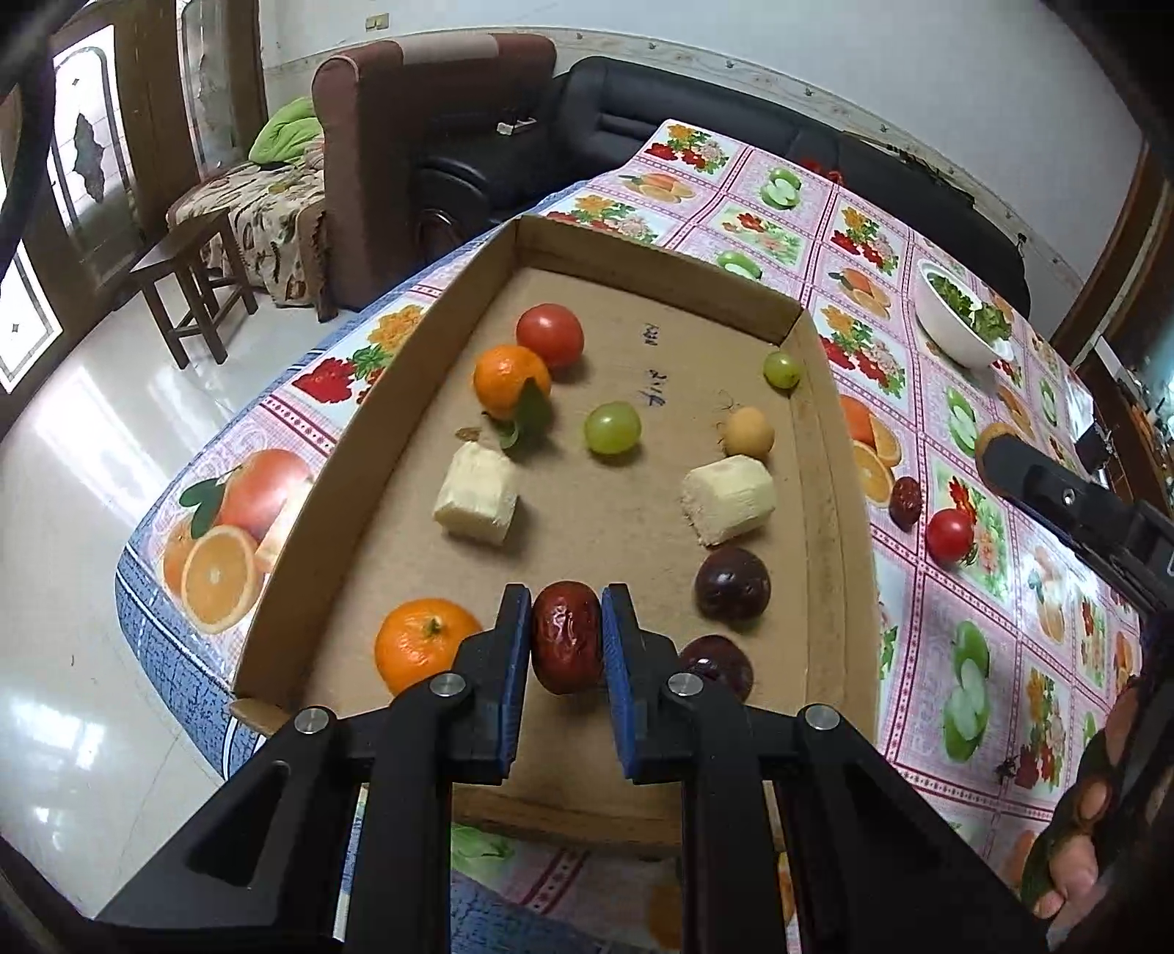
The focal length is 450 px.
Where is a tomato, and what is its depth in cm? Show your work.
Location: (549, 335)
Edges: (525, 311), (580, 357)
Size in pixels = √((580 - 525)² + (357 - 311)²) = 72 px
Actual size ≈ 3.6 cm
Depth = focal length × actual size / size in pixels = 450 × 3.6 / 72 = 22.5 cm
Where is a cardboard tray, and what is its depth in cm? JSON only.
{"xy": [822, 470], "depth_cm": 20.3}
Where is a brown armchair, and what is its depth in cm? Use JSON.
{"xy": [412, 147], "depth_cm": 100.1}
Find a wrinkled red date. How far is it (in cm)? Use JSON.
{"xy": [567, 635], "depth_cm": 10.9}
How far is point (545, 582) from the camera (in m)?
0.167
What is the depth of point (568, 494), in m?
0.189
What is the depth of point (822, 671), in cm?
15.2
